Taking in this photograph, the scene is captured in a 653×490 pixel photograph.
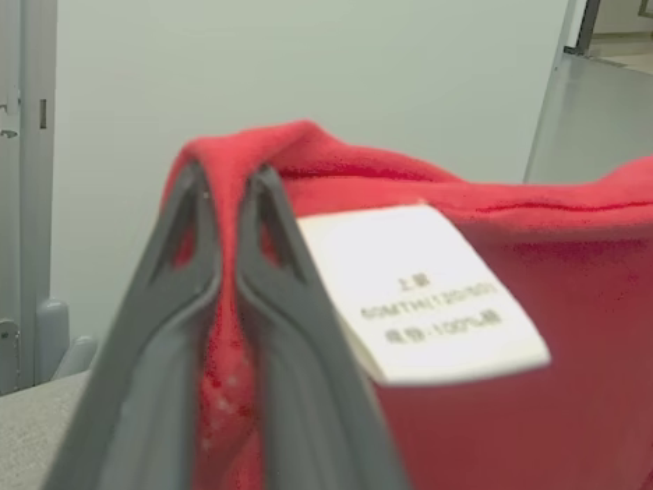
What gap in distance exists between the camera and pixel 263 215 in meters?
0.096

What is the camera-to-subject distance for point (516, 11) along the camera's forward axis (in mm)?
1198

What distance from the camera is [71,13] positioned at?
0.687 meters

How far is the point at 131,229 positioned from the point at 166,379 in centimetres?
82.4

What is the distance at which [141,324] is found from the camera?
0.242 feet

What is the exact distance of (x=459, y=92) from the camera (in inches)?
46.72

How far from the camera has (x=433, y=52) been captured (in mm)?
1102

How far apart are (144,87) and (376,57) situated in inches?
15.27

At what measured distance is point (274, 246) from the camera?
0.301 ft

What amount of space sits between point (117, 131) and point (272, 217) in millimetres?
746

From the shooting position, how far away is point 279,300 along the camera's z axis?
0.262ft

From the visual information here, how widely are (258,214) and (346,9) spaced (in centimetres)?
91.2

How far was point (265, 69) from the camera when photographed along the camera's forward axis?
0.897m

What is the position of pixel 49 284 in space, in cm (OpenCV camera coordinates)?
(-34.0, 5.1, 81.2)

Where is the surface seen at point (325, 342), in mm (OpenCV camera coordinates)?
(0, 10, 76)

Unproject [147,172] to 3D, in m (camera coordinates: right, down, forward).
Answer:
(-0.224, -0.090, 0.836)

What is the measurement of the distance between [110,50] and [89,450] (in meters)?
0.752
